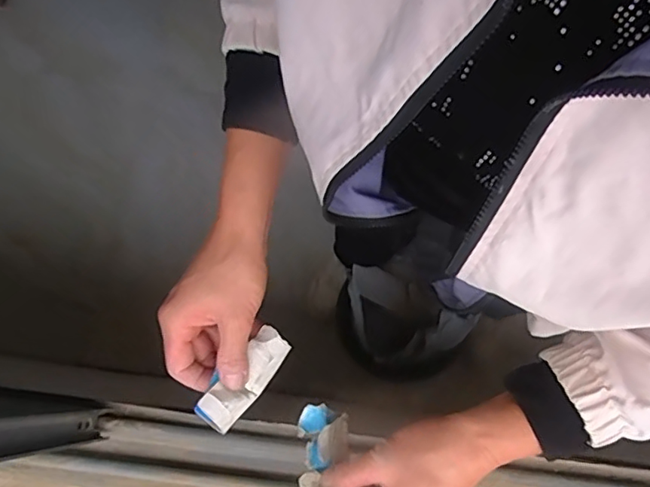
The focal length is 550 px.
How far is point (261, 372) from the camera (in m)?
0.437
